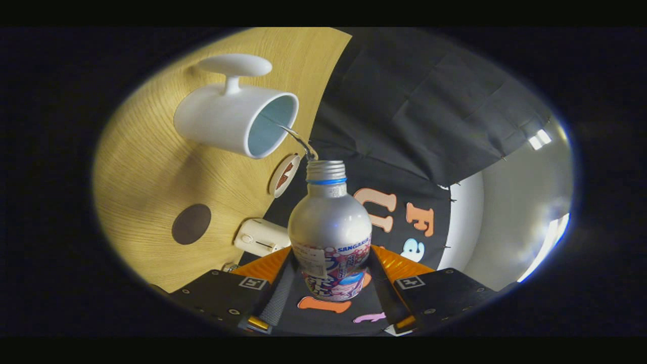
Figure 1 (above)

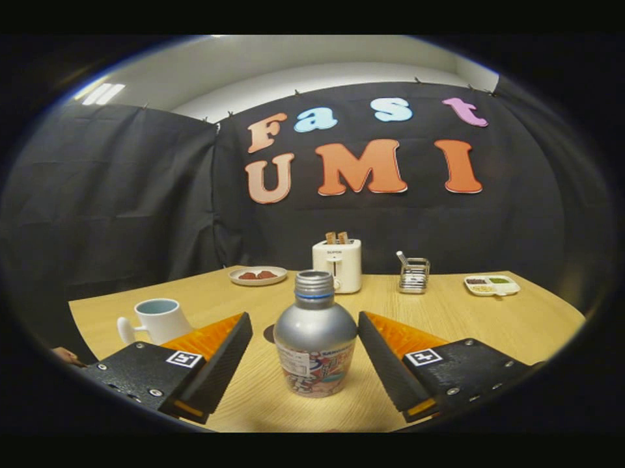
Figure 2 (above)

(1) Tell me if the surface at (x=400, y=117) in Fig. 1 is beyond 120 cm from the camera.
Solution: nope
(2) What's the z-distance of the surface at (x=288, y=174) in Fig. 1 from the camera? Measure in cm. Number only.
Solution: 65
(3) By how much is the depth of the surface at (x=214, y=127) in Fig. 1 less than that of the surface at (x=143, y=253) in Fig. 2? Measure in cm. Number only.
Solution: 63
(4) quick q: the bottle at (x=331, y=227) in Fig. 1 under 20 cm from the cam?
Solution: yep
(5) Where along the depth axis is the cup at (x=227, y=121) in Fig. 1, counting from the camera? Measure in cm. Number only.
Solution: 9
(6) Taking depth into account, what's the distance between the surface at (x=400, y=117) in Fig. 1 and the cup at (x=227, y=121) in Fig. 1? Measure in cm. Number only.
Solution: 82
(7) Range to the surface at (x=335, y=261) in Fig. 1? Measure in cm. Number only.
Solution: 11
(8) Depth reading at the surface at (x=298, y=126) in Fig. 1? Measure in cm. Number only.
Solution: 49
